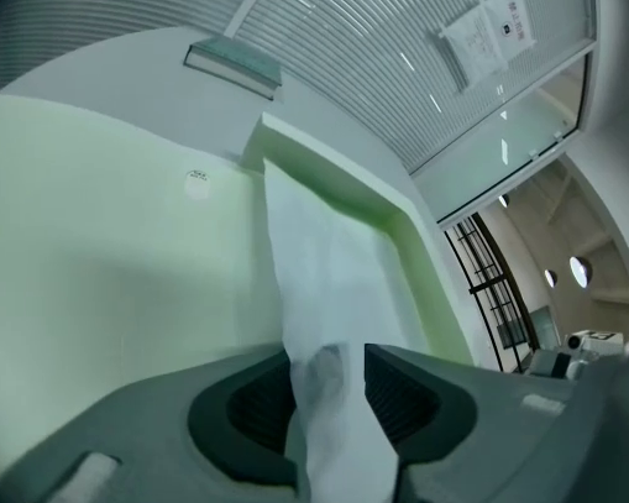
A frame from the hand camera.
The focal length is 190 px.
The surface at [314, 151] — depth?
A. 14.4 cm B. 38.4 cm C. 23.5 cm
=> A. 14.4 cm
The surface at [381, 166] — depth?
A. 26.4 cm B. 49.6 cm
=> B. 49.6 cm
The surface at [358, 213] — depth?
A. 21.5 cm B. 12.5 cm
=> A. 21.5 cm
